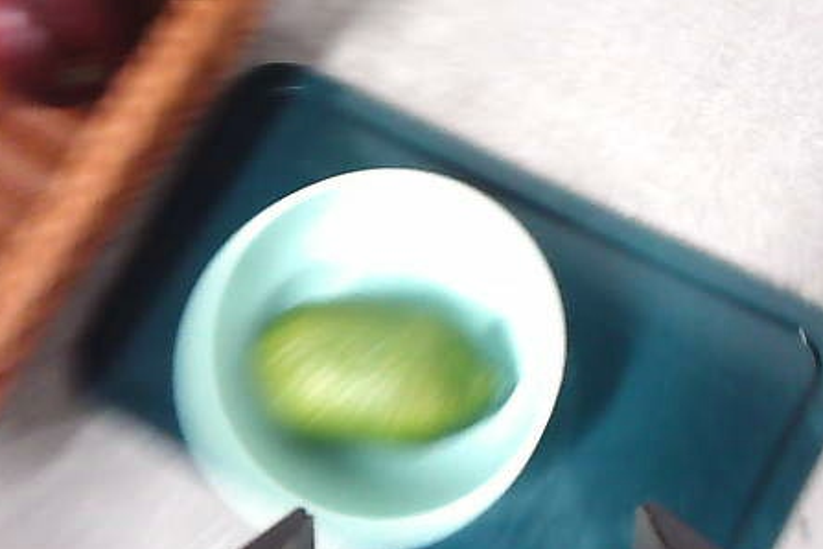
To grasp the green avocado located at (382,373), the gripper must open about 1.8 in.
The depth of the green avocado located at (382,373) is 10.3 in.
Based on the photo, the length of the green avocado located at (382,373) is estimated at 3.4 in.
